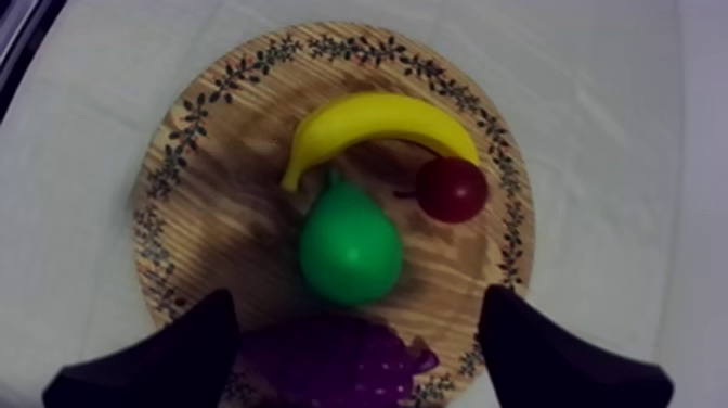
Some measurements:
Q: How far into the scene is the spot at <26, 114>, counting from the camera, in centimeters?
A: 21.9
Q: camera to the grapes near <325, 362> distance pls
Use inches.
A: 9.2
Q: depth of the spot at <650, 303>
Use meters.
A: 0.398
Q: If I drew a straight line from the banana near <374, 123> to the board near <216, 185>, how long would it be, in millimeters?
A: 112
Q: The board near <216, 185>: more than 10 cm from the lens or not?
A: Yes.
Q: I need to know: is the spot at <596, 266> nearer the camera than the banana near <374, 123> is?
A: No.
